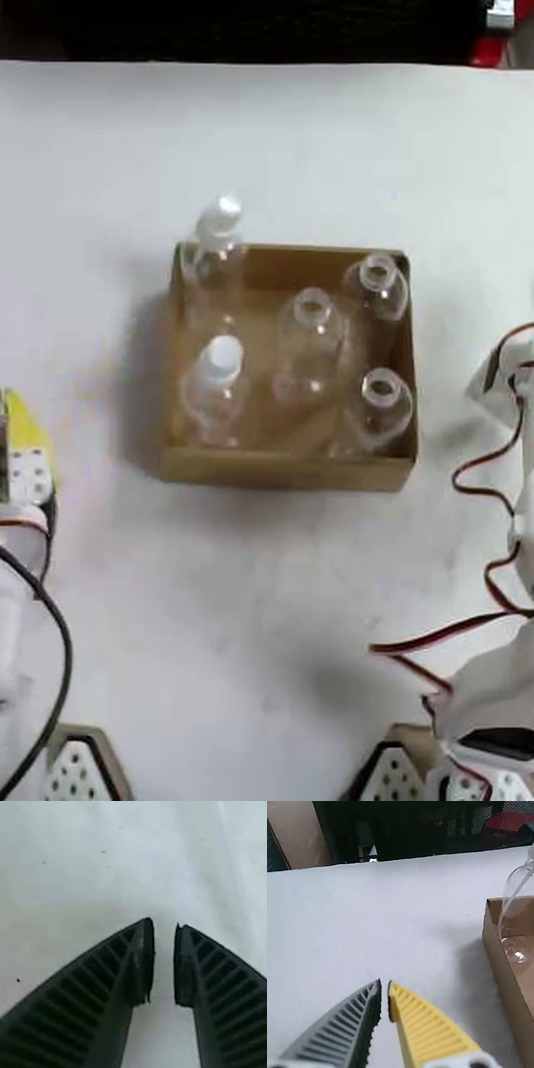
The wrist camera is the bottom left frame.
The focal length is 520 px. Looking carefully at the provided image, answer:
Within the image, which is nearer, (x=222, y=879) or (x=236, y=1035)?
(x=236, y=1035)

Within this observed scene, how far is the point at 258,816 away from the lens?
0.126 metres

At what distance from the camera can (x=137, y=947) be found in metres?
0.122

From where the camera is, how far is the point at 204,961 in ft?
0.387

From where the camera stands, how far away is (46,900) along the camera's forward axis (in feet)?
0.479

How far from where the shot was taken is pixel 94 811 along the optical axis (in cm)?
13.5

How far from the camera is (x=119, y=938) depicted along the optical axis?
0.415 feet

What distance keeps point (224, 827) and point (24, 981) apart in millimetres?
72

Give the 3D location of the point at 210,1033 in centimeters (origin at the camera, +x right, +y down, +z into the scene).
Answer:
(1.4, 1.8, 9.9)

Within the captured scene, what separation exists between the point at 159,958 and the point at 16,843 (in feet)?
0.164

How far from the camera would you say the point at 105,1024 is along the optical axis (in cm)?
10.4

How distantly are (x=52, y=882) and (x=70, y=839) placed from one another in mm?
13

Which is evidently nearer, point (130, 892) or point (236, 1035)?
point (236, 1035)

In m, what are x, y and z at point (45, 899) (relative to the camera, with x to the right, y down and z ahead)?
(-0.024, -0.010, 0.146)

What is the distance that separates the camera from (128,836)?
135mm

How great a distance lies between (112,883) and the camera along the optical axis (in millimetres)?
140

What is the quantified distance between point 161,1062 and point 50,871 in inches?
2.46

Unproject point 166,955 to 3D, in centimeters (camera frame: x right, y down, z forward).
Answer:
(0.9, 0.6, 14.3)

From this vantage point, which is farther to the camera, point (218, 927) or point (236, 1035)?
point (218, 927)

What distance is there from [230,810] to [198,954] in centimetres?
3.7
